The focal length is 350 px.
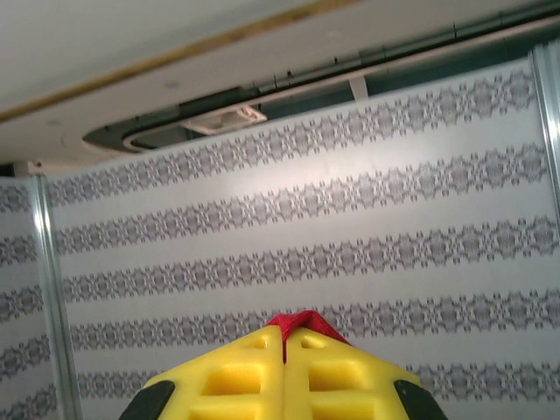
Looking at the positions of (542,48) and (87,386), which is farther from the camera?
(87,386)

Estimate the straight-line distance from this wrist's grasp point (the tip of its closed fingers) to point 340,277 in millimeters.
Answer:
664

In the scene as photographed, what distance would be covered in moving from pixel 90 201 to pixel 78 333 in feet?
1.210

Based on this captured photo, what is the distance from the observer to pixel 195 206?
32.74 inches

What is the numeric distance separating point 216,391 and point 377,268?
0.680 metres

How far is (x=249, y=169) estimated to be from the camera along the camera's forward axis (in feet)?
2.588

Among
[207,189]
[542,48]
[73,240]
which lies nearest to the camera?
[542,48]

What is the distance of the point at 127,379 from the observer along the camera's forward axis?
904 mm

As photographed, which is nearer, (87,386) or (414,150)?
(414,150)

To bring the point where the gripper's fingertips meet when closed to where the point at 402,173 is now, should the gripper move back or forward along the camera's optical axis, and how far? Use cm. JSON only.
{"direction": "forward", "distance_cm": 59.9}

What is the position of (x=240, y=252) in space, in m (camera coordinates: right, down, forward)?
(-0.093, 0.090, 0.802)

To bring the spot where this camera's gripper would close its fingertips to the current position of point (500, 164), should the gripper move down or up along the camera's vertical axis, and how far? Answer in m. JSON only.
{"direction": "up", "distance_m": 0.128}

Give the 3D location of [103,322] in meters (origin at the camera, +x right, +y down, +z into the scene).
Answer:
(-0.475, 0.292, 0.919)

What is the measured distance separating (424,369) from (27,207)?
1058 mm

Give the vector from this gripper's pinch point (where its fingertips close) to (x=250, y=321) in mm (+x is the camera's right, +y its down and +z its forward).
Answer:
(-69, 215, 707)

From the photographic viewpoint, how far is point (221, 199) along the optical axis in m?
0.812

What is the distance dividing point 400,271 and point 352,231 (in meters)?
0.126

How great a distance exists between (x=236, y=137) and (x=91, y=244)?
0.498m

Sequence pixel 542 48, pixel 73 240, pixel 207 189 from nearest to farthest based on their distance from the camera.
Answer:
pixel 542 48
pixel 207 189
pixel 73 240

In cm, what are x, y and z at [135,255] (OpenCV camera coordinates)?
(-37.4, 10.9, 88.4)

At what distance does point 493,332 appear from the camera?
0.650m

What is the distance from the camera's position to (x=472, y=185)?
2.145 feet

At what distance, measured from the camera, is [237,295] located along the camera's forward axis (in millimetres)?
808

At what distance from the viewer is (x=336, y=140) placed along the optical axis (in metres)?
0.730

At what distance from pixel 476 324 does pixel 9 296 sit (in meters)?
1.067

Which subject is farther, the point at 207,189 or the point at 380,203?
the point at 207,189

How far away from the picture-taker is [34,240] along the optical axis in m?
0.927
